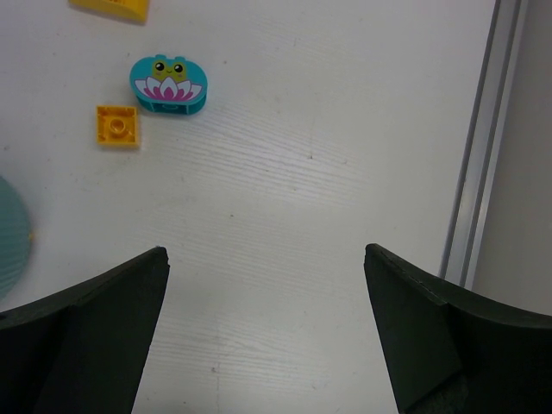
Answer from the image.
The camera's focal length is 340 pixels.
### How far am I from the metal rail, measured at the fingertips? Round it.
~15 inches

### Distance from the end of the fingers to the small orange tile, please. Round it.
~8 inches

